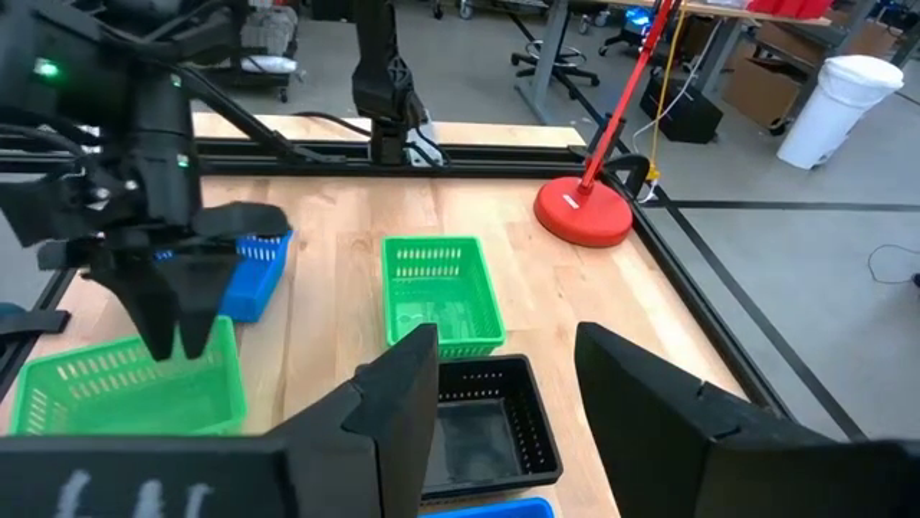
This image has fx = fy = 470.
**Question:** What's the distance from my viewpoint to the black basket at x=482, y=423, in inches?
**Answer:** Depth: 17.0 in.

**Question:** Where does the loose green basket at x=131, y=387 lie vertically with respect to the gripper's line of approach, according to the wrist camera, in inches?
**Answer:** Should be 7.6 in down.

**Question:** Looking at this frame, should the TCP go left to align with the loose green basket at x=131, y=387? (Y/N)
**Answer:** Y

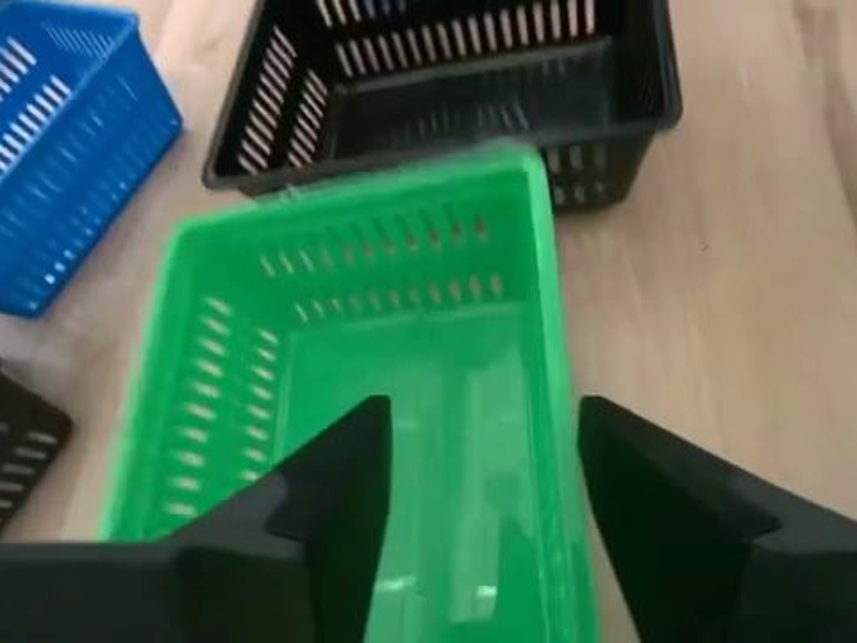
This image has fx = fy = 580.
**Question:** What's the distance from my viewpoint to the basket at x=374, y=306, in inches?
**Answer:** Depth: 8.3 in.

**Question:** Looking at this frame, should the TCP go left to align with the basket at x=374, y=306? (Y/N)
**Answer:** Y

